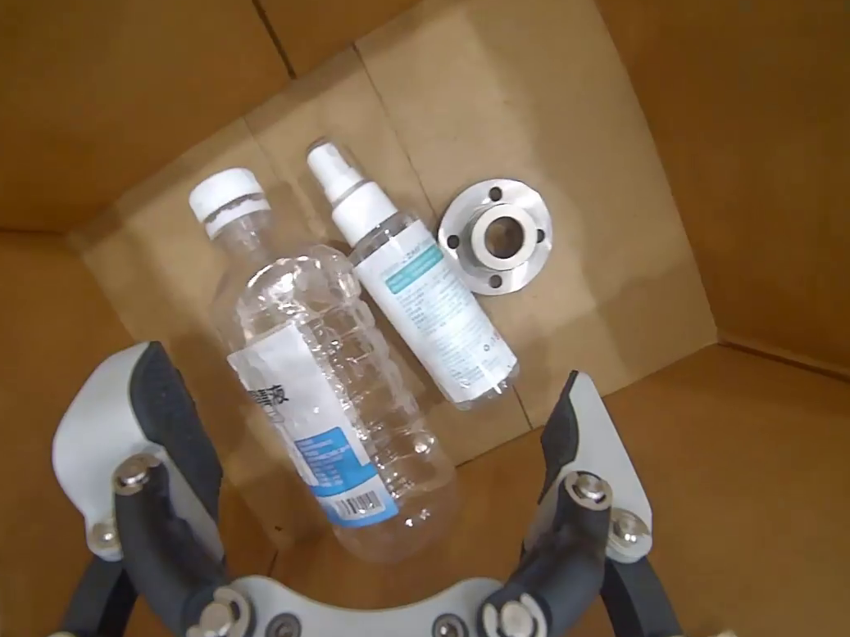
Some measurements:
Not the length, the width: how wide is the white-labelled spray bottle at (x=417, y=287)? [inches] roughly 1.5 in
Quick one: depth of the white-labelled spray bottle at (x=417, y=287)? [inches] roughly 6.9 in
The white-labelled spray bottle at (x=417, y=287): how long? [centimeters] roughly 14.6 cm
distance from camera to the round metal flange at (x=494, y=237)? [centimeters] roughly 19.7 cm
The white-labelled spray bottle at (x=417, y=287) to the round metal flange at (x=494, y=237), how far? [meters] roughly 0.056 m
